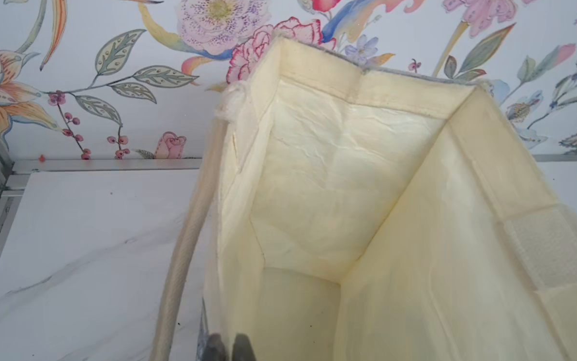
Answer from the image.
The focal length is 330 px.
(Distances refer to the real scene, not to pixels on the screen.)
The straight-line distance between the point at (3,298) and the point at (326,75) is 42.8 cm.
From the lens, the point at (3,298) is about 33.7 cm away.
From where the picture was taken, the point at (274,102) is about 24.2 cm away.
Measured from the camera, the farther of the point at (356,325) and the point at (453,40) is the point at (453,40).
The scene depth at the point at (326,75) is 23.7 cm.
Judging by eye, the point at (476,225) is 23.5 cm from the camera.
The estimated depth of the point at (341,109) from the camera is 25.2 cm.
